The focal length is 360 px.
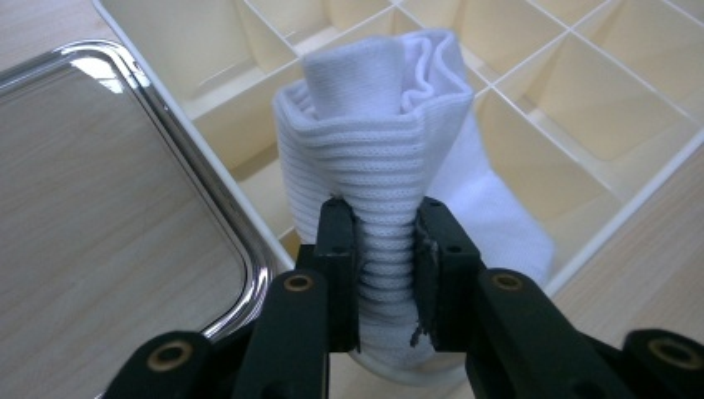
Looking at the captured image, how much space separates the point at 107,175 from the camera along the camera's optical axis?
189mm

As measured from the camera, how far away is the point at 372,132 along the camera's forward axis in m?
0.086

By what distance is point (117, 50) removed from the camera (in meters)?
0.220

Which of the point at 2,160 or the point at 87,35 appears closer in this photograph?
the point at 2,160

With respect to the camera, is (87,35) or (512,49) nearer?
(512,49)

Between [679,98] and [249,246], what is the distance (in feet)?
0.799

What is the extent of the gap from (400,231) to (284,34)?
178 mm

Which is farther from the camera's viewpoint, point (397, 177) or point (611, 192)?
point (611, 192)

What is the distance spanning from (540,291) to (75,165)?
0.735ft

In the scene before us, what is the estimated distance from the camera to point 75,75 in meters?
0.213

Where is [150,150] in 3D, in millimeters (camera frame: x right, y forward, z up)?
(-110, 196, 27)

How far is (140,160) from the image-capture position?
0.193 meters

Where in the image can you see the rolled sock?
(391, 157)

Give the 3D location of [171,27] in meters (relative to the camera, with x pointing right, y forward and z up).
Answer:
(-0.088, 0.174, 0.084)

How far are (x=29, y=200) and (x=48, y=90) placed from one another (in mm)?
70

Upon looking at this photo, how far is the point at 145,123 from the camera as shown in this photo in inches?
7.95

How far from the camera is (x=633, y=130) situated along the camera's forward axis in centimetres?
17.4

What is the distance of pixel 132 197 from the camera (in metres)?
0.185
